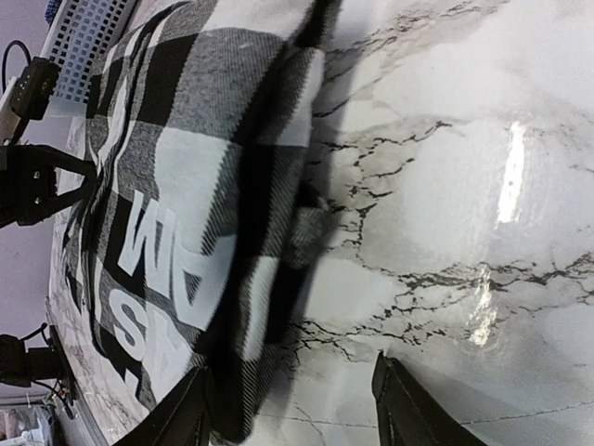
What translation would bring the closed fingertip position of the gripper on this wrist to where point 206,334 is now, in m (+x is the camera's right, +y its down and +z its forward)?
(-0.029, -0.014, 0.005)

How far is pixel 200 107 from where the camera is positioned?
3.56 inches

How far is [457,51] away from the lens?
0.09 metres

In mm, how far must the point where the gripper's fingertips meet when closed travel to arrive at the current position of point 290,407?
36

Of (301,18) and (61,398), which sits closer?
(301,18)

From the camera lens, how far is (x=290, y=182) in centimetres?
9.9

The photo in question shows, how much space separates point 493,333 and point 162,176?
116 millimetres

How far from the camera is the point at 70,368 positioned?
0.41 meters

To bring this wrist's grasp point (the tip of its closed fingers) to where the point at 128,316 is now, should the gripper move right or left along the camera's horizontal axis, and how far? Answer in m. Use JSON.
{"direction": "left", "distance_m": 0.075}

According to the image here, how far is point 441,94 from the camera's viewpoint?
0.303ft

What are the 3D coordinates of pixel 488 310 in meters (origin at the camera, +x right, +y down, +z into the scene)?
(0.058, 0.026, 0.078)

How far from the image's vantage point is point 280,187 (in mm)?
98

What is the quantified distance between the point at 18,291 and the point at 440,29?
0.85 metres

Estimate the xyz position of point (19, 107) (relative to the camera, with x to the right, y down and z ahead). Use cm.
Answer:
(-22.0, -9.2, 18.5)

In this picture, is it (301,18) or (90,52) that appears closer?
(301,18)

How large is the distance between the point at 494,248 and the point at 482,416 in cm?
5.2

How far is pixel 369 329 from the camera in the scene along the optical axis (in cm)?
10.2

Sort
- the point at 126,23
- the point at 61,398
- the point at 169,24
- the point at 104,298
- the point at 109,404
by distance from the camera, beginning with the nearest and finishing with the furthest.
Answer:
the point at 169,24 → the point at 104,298 → the point at 109,404 → the point at 126,23 → the point at 61,398

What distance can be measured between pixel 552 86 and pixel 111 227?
184 millimetres

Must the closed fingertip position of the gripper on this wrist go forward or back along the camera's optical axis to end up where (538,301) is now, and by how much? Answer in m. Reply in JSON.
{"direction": "back", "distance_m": 0.026}

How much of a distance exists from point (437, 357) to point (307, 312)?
2.04 inches

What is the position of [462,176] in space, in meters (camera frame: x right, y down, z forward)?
(0.053, -0.014, 0.087)

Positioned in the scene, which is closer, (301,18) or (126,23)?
(301,18)

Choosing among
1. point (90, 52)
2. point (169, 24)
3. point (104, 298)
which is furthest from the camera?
point (90, 52)

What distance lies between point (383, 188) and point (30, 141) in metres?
0.72

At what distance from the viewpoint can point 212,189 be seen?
0.09m

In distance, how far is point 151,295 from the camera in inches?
4.52
